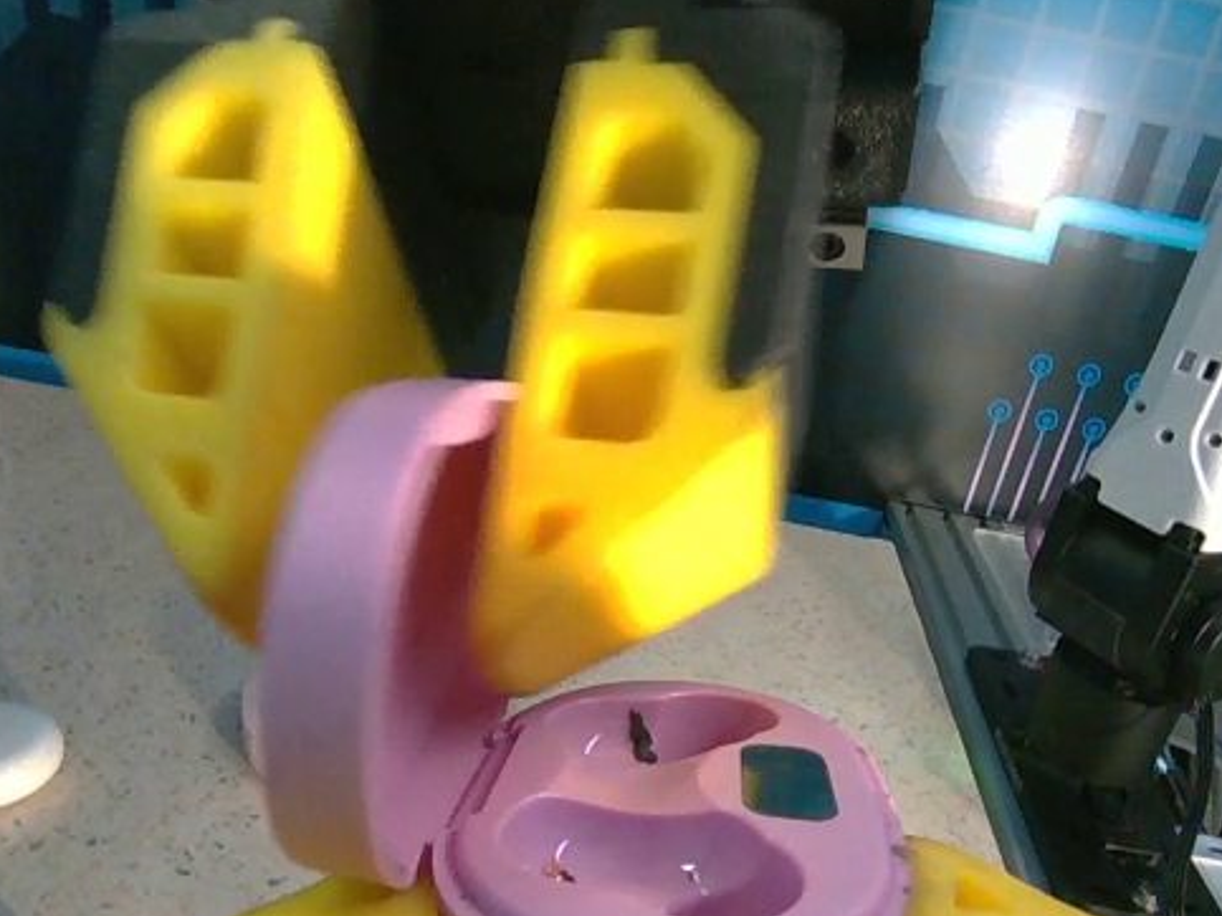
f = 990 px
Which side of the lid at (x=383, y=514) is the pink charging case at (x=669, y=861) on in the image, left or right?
right
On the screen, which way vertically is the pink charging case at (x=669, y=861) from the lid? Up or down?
down
